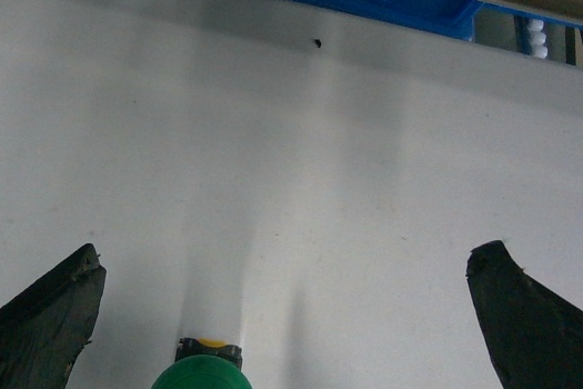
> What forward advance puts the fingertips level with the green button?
1.1 cm
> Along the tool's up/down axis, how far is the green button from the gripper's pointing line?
down by 6.7 cm
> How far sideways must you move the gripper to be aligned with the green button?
left by 2.5 cm
